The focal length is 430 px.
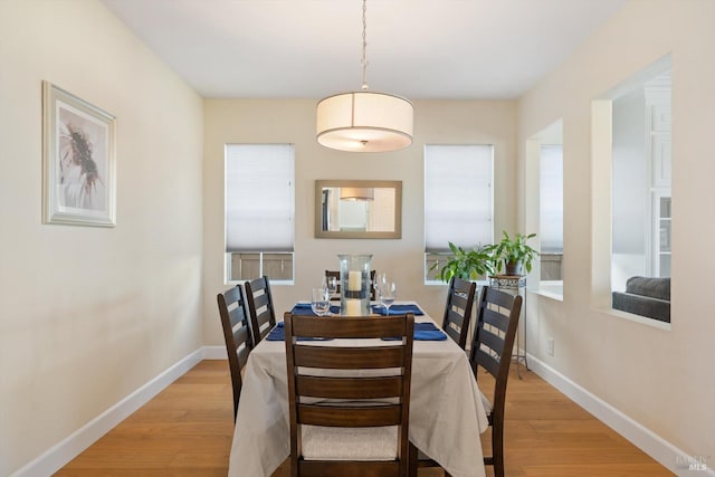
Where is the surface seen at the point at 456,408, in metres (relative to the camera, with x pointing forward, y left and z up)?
(1.71, -0.39, -0.68)

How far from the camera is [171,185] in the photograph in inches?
147

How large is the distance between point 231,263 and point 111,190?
186 cm

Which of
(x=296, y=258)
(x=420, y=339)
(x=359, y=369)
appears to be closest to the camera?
(x=359, y=369)

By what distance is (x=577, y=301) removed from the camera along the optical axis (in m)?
3.31

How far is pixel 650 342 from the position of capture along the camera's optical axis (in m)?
2.49

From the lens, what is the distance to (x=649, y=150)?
4.62 meters

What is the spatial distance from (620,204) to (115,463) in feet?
17.6

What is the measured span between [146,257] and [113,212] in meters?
0.55

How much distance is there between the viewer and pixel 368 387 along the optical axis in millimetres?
1504

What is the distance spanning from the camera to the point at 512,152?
449 centimetres

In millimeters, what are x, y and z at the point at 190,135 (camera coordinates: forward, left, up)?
(4152, 1608, 989)

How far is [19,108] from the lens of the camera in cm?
204

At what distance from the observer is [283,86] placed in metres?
4.10

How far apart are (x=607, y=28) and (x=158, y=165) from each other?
343 centimetres

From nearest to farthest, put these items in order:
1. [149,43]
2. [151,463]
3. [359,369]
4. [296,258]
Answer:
[359,369]
[151,463]
[149,43]
[296,258]

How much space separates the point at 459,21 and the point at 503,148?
6.14ft

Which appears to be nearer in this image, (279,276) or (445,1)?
(445,1)

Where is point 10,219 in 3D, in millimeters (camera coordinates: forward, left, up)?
(1986, 1597, 87)

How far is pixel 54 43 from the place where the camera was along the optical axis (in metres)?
2.28

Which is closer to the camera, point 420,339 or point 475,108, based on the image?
point 420,339

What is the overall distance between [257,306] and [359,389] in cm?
134

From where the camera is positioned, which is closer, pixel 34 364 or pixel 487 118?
pixel 34 364
